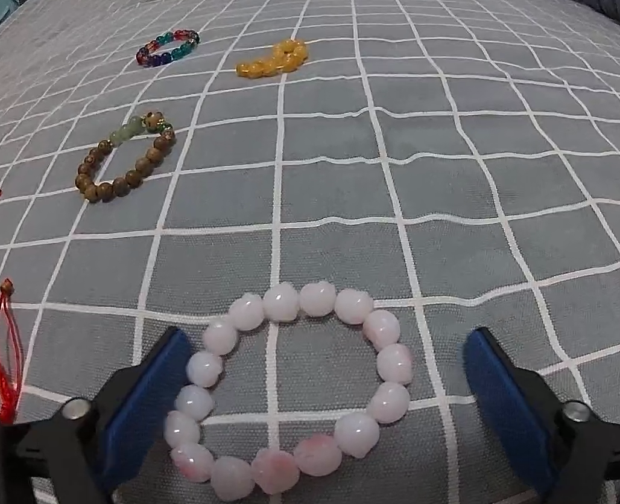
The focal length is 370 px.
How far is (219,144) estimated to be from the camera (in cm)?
17.9

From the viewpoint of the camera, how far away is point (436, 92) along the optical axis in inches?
7.73

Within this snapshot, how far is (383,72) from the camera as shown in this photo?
21.4cm

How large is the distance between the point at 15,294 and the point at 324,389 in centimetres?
14.5

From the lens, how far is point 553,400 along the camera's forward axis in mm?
69

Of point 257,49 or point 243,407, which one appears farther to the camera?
point 257,49

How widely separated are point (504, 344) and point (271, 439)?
3.08 inches

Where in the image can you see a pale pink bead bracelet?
(285, 302)

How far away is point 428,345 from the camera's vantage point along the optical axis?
0.11 metres

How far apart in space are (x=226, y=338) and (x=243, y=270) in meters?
0.03

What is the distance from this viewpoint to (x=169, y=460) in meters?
0.09

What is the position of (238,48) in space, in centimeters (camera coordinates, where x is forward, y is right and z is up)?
(26.0, -5.9, 16.0)

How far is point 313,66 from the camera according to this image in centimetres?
22.4

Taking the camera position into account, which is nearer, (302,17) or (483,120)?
(483,120)

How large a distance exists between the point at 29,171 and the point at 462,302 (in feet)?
0.85

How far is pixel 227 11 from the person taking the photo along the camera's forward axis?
0.35 m

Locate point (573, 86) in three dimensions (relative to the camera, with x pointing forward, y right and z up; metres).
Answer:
(0.200, 0.191, 0.119)
